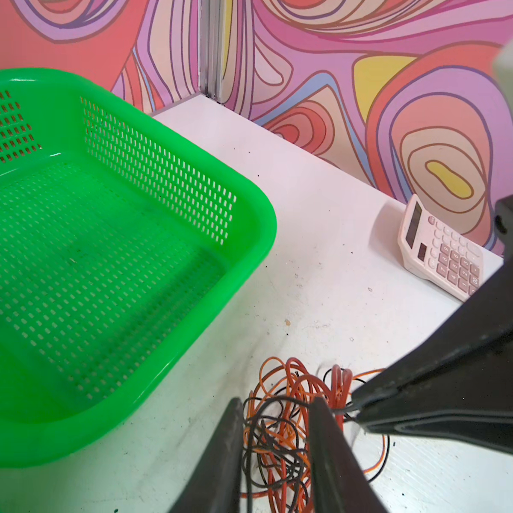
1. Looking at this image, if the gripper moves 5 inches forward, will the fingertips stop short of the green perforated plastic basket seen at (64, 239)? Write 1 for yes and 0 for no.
1
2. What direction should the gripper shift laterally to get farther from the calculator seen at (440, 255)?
left
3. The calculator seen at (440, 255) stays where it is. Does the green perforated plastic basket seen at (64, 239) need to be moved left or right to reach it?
right
